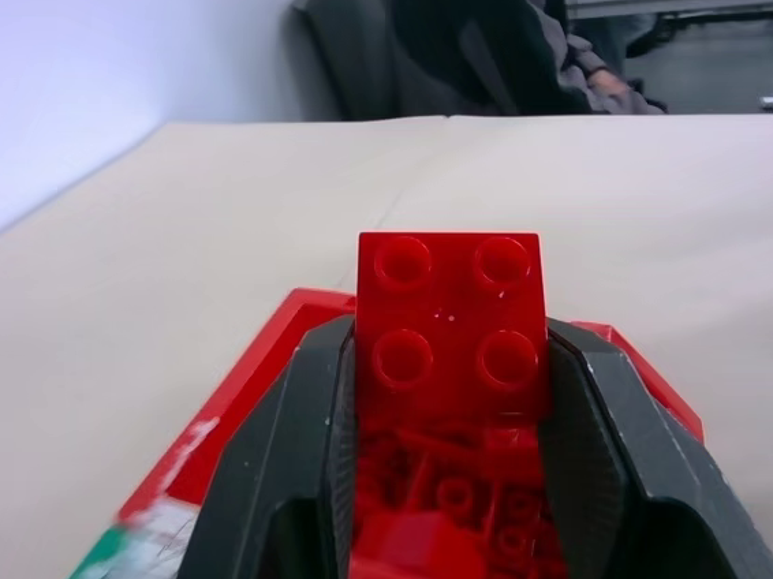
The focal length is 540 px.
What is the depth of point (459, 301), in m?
0.092
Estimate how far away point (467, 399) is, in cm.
8.7
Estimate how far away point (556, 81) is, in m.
0.824
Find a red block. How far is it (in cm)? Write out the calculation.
Location: (451, 322)
Endpoints: (355, 331), (545, 327)
Size in pixels = √((545 − 355)² + (331 − 327)²) = 190 px
Physical size ≈ 3.2 cm
Depth = focal length × physical size / size in pixels = 540 × 3.2 / 190 = 9.1 cm
